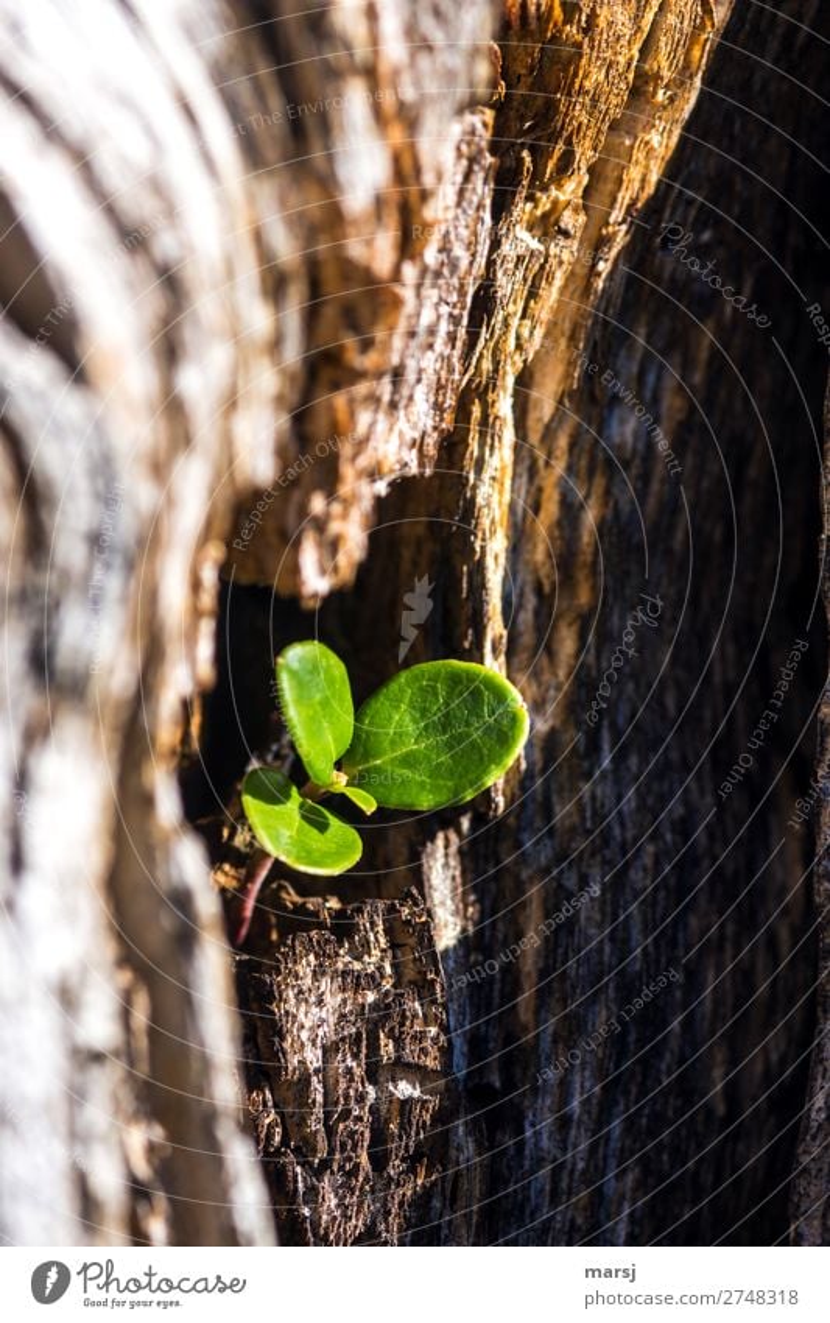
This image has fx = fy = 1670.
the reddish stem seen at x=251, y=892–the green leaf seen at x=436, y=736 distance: 29 mm
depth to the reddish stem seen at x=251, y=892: 199 mm
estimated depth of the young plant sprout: 201 mm
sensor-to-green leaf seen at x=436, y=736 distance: 199 mm
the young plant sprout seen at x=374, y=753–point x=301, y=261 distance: 59 mm
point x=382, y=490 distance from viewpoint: 206 mm
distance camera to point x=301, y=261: 197 mm
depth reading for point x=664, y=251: 223 mm
